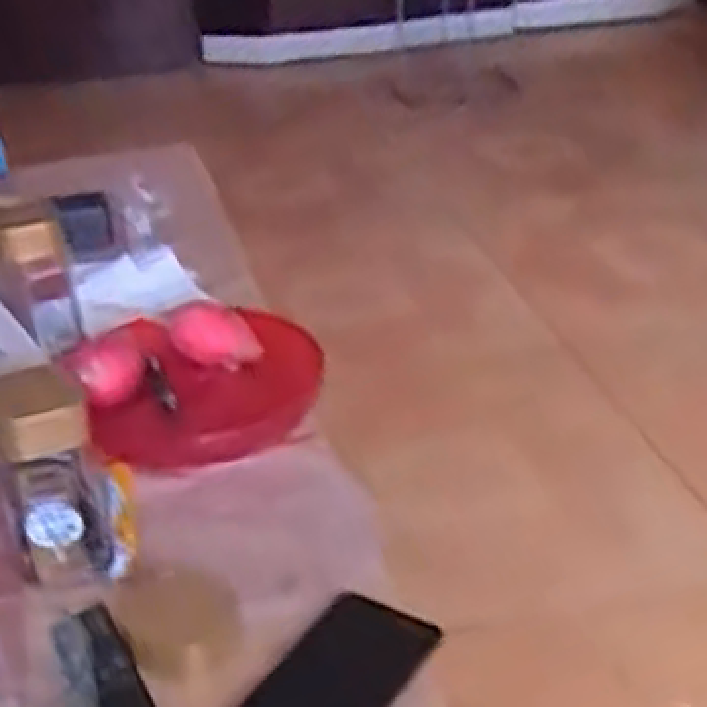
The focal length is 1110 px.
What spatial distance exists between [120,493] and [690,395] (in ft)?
4.115

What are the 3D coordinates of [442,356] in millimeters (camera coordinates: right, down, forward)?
(140, 7, 1796)

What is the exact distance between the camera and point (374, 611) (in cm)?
70.9

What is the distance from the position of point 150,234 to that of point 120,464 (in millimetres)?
417

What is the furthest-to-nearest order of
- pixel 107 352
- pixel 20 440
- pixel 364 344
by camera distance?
1. pixel 364 344
2. pixel 107 352
3. pixel 20 440

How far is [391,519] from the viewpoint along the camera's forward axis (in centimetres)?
152.5

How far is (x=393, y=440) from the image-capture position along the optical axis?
5.383 feet

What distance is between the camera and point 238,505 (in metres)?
0.833

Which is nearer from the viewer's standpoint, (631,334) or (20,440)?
(20,440)

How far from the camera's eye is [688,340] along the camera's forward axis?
1.972 m

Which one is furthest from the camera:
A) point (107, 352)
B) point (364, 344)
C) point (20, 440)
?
point (364, 344)

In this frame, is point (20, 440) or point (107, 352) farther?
point (107, 352)

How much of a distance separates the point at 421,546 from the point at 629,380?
22.72 inches

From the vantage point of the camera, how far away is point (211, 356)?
3.187 ft

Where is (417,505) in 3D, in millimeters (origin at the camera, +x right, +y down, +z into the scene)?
(87, 212, 1544)

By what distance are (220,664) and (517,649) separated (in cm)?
67.8

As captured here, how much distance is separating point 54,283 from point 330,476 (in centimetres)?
33.9

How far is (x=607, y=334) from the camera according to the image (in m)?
1.999

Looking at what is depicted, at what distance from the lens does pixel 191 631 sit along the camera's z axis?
0.668 metres

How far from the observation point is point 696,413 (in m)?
1.819

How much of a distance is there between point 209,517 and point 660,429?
3.784 ft

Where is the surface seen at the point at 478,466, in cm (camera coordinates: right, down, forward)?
(17.6, 16.3, 159.9)
